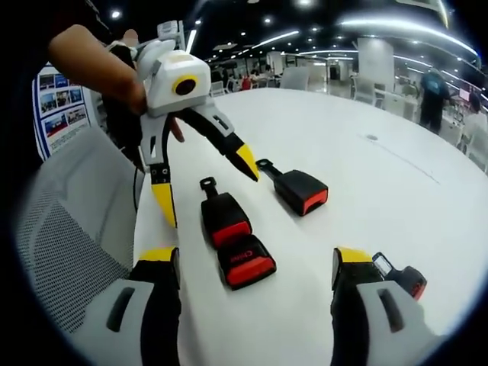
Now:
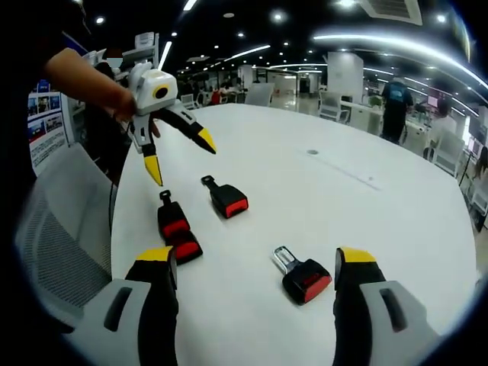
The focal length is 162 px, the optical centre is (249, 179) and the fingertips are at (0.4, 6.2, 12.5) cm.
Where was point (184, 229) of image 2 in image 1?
[244, 233]
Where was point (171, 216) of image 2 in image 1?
[222, 215]
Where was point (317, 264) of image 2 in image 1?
[417, 272]
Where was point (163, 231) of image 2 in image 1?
[212, 237]
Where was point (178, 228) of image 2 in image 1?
[235, 232]
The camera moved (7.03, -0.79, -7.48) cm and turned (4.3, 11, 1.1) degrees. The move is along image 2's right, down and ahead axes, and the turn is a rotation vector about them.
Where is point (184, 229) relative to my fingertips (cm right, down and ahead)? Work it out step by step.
Same point in image 1: (244, 233)
Lens distortion: too large to triangulate
Estimated depth ≈ 23.7 cm
Right of the camera ≈ -10.5 cm
Down from the camera ≈ 7.9 cm
From the fingertips = (right, down, depth) − fingertips = (-10.5, 7.9, 23.7) − (0.4, 6.2, 12.5) = (-10.9, 1.7, 11.2) cm
Is that point where the fingertips would close? no
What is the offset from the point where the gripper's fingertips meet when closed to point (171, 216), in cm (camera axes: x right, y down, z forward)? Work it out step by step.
Same point in image 1: (222, 215)
Lens distortion: too large to triangulate
Estimated depth ≈ 24.4 cm
Right of the camera ≈ -13.1 cm
Down from the camera ≈ 6.1 cm
From the fingertips = (right, down, depth) − fingertips = (-13.1, 6.1, 24.4) − (0.4, 6.2, 12.5) = (-13.5, -0.1, 11.9) cm
Is that point where the fingertips would close? no
